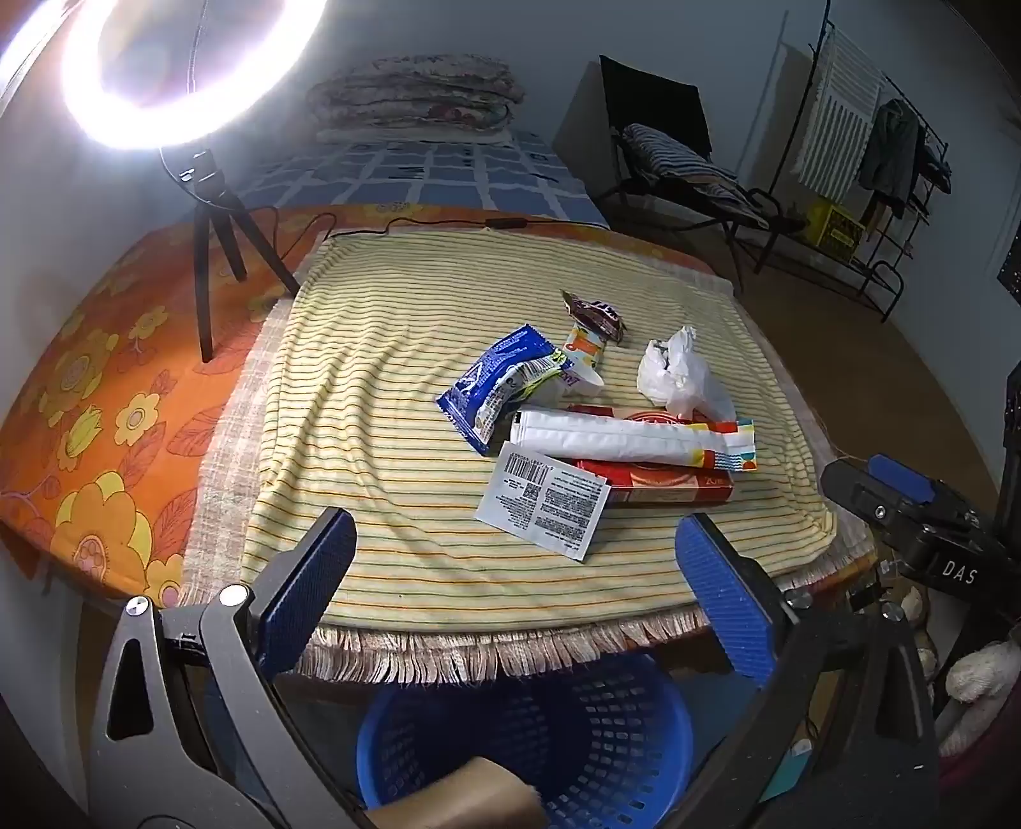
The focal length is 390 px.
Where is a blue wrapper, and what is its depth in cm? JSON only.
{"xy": [492, 383], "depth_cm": 27.8}
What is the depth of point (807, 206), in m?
1.48
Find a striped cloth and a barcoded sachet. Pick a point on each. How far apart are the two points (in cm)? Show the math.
Striped cloth: at (383, 358), depth ≈ 32.6 cm
Barcoded sachet: at (543, 504), depth ≈ 25.5 cm
Difference across the image ≈ 16.9 cm
Depth difference = 32.6 − 25.5 = 7.1 cm
Distance = √(difference across the image² + depth difference²) = √(16.9² + 7.1²) = 18.3 cm
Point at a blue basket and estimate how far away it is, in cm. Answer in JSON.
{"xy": [575, 734], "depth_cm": 33.2}
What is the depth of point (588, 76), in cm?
128.6
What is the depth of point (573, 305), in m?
0.38
